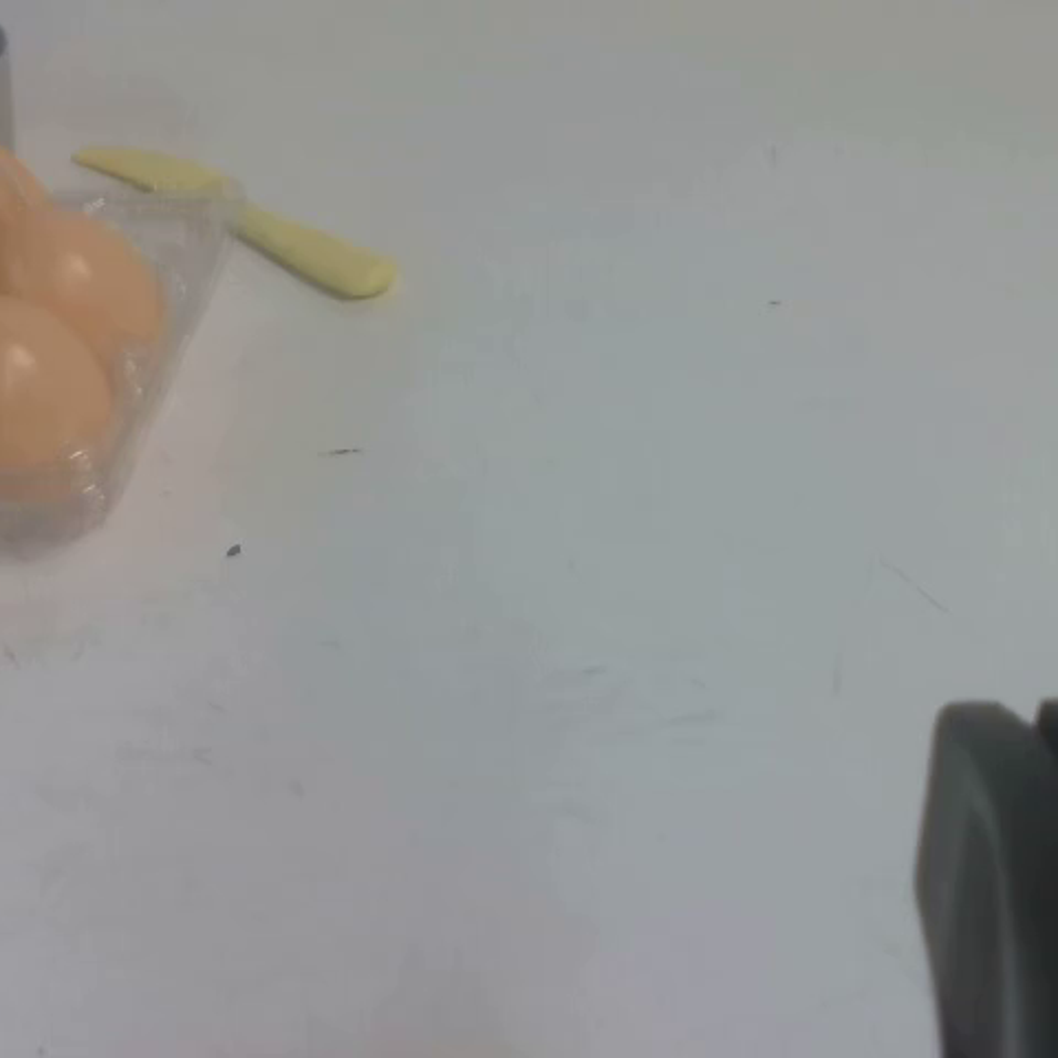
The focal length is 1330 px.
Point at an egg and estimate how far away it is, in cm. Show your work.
Pixel: (16, 397)
Edge pixels: (16, 298), (16, 468)
Size in the image = 468 − 298 = 170 px
True size ≈ 4.2 cm
Depth = focal length × true size / size in the image = 1330 × 4.2 / 170 = 32.9 cm
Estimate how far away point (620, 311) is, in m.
0.407
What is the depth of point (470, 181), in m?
0.480
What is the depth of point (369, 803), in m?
0.274
